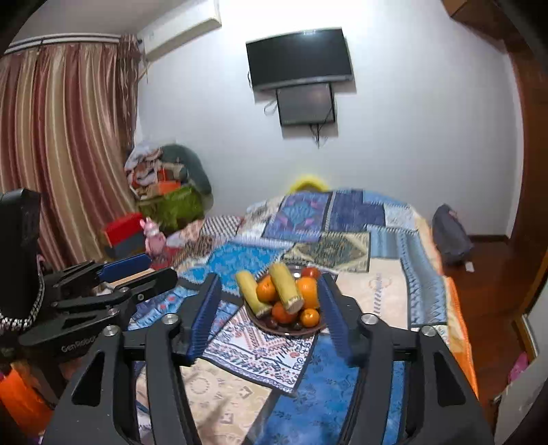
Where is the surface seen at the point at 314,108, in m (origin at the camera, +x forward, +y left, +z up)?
(1.250, -0.312, 0.806)

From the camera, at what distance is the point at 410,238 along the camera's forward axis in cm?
56.1

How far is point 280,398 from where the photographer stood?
0.741ft

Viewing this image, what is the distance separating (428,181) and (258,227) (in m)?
1.396

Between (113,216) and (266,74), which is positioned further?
(113,216)

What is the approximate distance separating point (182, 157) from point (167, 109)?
1.961ft

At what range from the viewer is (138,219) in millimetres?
1052

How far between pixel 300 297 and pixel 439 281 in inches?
11.88

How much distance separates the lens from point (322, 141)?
4.621 feet

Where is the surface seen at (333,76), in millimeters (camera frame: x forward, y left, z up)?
(1109, -439, 1014)

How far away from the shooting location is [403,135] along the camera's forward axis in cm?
117.9

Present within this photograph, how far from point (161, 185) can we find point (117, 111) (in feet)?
3.474

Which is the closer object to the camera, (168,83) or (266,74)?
(266,74)

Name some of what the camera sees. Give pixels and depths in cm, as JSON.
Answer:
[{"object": "red tomato", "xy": [311, 272], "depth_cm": 43.4}, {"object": "pink toy", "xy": [152, 236], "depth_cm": 102.9}, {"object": "red box", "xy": [122, 227], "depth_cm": 96.3}, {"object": "green bag", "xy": [171, 207], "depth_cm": 153.4}, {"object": "dark brown plate", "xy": [310, 331], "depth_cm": 32.8}]

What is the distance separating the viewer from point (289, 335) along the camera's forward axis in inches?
13.47

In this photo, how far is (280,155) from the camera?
155.7cm

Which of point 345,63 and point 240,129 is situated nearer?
point 345,63

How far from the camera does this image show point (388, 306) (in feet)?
1.117
